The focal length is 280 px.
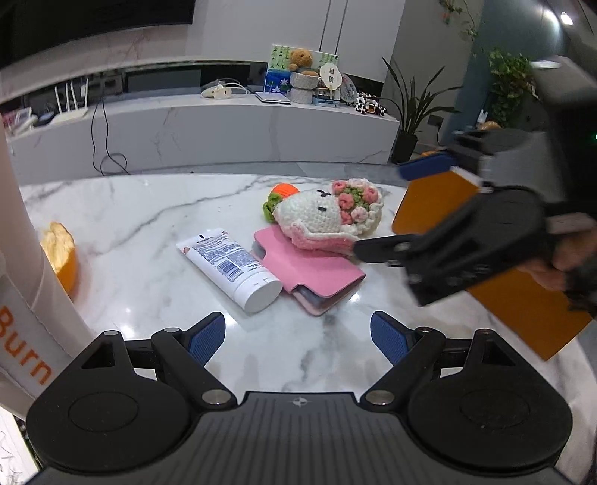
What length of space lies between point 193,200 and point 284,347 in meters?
0.222

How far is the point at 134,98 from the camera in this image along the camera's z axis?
3.424ft

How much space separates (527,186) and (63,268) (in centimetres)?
32.4

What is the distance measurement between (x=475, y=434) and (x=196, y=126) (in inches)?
50.89

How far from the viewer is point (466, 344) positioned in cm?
8.0

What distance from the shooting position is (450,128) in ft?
6.128

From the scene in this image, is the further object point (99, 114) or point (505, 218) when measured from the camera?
point (99, 114)

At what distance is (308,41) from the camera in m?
1.172

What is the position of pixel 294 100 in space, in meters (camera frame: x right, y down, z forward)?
(-0.024, -0.756, 1.269)

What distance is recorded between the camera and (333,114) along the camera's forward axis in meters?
1.280

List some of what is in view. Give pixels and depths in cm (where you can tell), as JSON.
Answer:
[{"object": "orange panel", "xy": [522, 299], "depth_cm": 23.4}, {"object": "white lotion tube", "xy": [233, 269], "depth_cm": 22.7}, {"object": "tall white bottle", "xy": [33, 269]}, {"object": "white marble table", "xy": [123, 224], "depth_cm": 27.2}]

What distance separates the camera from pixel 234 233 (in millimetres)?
294

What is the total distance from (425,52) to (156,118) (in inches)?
66.10

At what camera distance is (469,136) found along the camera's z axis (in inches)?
6.80

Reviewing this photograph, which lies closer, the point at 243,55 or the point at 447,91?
the point at 243,55

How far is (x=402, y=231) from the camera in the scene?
34.2 cm

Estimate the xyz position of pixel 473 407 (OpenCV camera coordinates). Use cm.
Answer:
(4.1, 3.8, 4.9)

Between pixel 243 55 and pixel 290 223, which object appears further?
pixel 243 55
